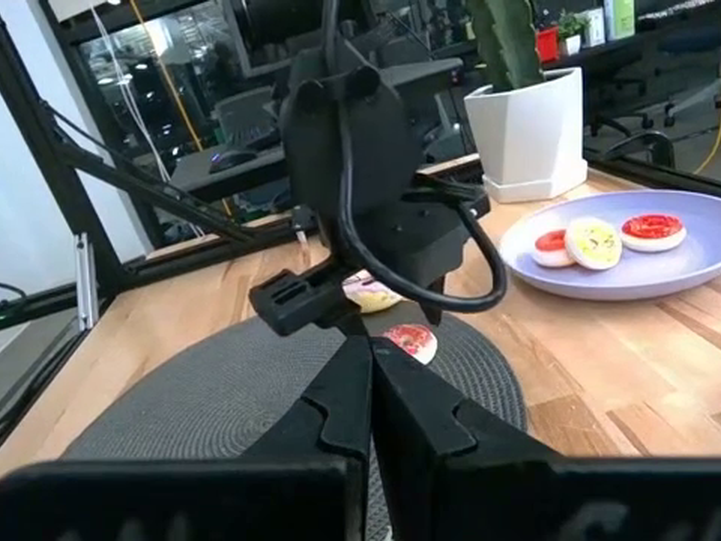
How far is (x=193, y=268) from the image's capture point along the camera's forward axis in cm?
75.4

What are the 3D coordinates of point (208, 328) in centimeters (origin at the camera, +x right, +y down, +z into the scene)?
(-17.6, 6.7, 55.4)

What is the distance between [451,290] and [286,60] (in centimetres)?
29.3

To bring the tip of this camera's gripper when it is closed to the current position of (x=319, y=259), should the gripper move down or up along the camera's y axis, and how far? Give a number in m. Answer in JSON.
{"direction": "up", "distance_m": 0.034}

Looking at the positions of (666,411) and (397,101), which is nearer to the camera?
(397,101)

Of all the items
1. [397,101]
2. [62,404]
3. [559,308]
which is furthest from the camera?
[62,404]

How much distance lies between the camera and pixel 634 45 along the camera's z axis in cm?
228.9

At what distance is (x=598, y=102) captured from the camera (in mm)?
3582

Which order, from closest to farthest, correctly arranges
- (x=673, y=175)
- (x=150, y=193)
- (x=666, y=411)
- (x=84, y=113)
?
(x=666, y=411), (x=673, y=175), (x=150, y=193), (x=84, y=113)

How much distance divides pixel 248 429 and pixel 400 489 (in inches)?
12.49

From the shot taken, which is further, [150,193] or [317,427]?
[150,193]

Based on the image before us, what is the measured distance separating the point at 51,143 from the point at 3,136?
8.880 ft

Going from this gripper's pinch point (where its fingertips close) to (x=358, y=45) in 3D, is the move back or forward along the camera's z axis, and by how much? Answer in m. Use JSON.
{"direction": "forward", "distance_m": 0.135}

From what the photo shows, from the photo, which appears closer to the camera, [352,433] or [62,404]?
[352,433]

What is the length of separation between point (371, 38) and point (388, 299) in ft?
0.860

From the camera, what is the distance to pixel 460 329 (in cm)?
41.6

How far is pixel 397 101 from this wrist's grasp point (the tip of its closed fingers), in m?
0.143

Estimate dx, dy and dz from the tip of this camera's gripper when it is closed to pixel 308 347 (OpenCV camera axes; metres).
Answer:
(-0.051, 0.052, 0.341)

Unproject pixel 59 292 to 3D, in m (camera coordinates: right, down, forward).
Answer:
(-0.496, 0.036, 0.770)

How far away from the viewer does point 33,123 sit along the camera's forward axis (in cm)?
63.7

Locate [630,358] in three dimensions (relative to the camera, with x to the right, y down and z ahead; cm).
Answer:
(18.1, 5.9, 34.0)

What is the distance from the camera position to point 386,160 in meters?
0.226

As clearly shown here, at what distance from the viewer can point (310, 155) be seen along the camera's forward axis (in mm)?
215

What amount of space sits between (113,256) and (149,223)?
2.540 metres

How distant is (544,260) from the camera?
18.00 inches

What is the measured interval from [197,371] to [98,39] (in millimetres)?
3531

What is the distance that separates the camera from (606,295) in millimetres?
389
